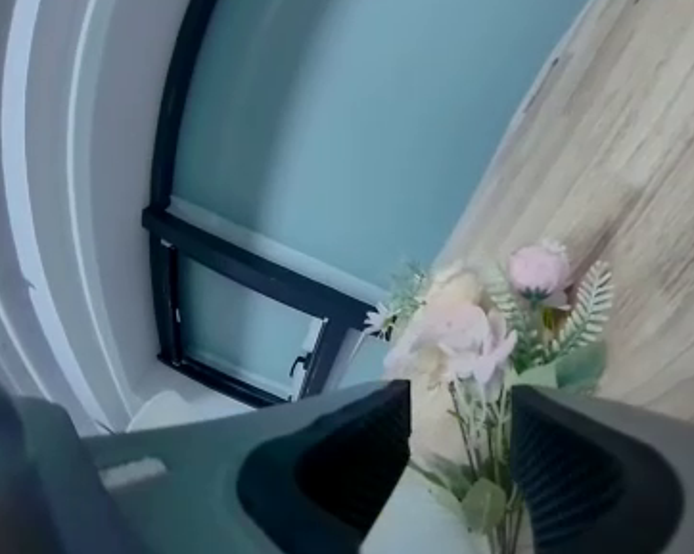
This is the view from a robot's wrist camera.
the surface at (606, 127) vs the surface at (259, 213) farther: surface at (259, 213)
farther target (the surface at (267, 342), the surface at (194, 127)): surface at (267, 342)
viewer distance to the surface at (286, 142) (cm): 97
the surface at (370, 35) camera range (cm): 71
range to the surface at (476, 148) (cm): 80
